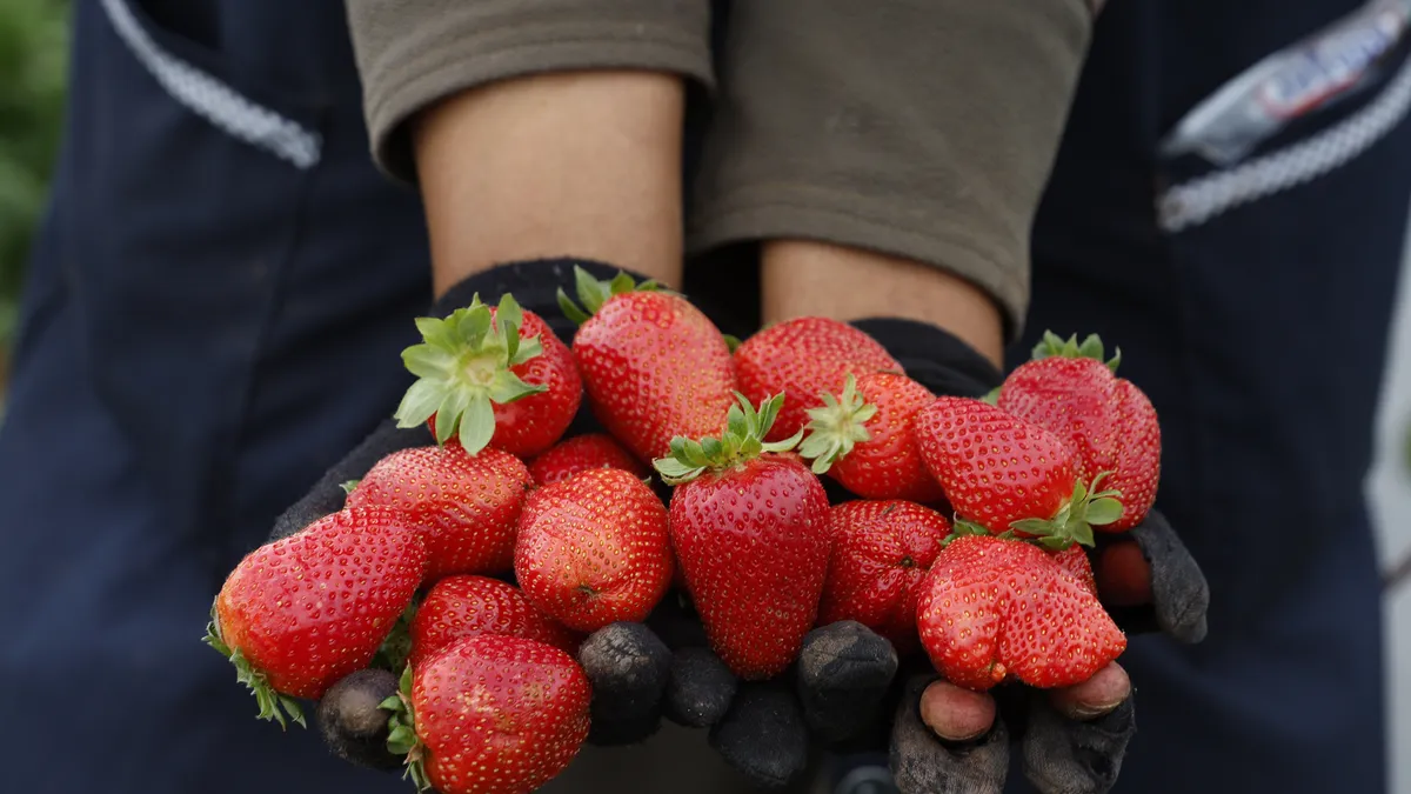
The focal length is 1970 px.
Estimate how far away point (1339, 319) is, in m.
0.597
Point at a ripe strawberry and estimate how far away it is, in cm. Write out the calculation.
Pixel: (749, 541)
Edge pixels: (729, 412), (769, 676)
Apparent span = sqrt((769 - 729)^2 + (676 - 412)^2) = 267 px
Real span ≈ 5.6 cm
Distance from the camera = focal length * real span / apparent span = 1970 * 5.6 / 267 = 41.3 cm
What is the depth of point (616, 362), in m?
0.444
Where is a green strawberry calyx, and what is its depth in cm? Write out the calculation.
Pixel: (467, 372)
Edge pixels: (436, 442), (514, 299)
Apparent span = sqrt((514 - 436)^2 + (442 - 299)^2) = 163 px
Real span ≈ 3.5 cm
Distance from the camera = focal length * real span / apparent span = 1970 * 3.5 / 163 = 42.3 cm
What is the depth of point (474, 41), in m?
0.458
